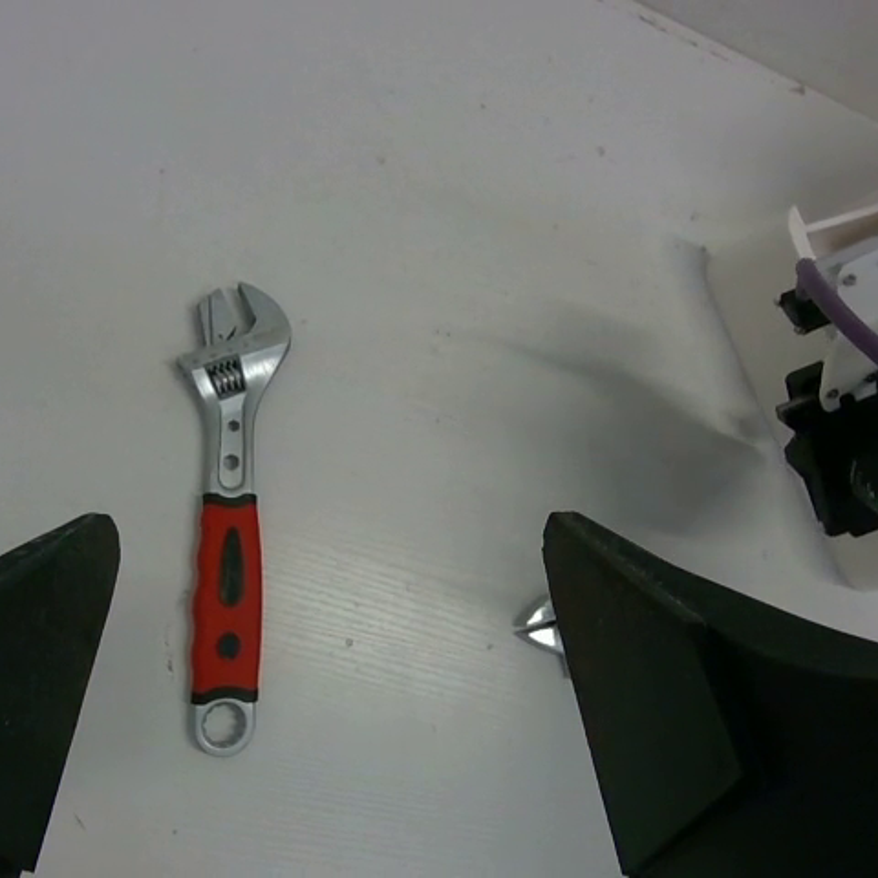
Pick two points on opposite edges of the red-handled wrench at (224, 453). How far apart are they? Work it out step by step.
Physical span: about 25.0 cm
Endpoints: (197, 743), (240, 284)
Apparent span = sqrt((240 - 197)^2 + (743 - 284)^2) = 461 px
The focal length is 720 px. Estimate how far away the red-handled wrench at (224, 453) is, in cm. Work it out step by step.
Distance = focal length * physical span / apparent span = 720 * 25.0 / 461 = 39.0 cm
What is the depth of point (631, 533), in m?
0.461
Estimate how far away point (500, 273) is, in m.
0.480
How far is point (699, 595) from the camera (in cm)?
9.5
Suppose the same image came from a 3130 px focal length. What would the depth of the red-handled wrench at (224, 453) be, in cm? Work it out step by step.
Distance = focal length * physical span / apparent span = 3130 * 25.0 / 461 = 169.7 cm
